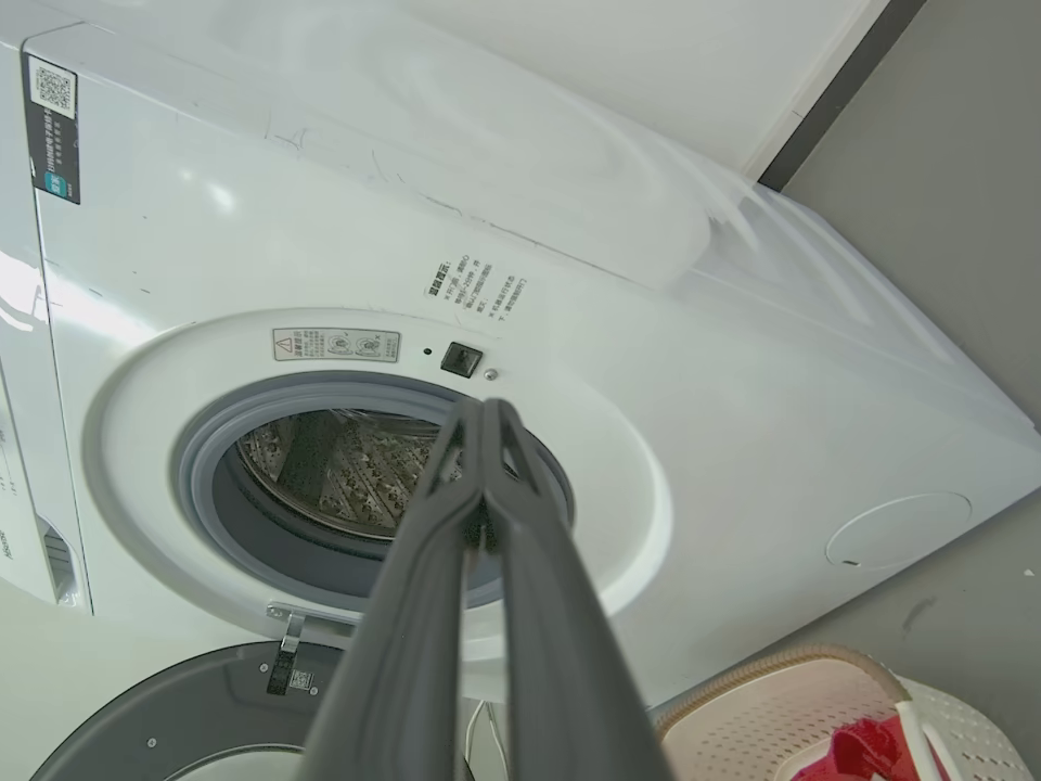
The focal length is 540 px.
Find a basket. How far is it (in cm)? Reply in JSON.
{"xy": [746, 730], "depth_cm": 51.3}
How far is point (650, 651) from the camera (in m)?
0.586
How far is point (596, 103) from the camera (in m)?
0.700
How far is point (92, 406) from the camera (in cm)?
36.6
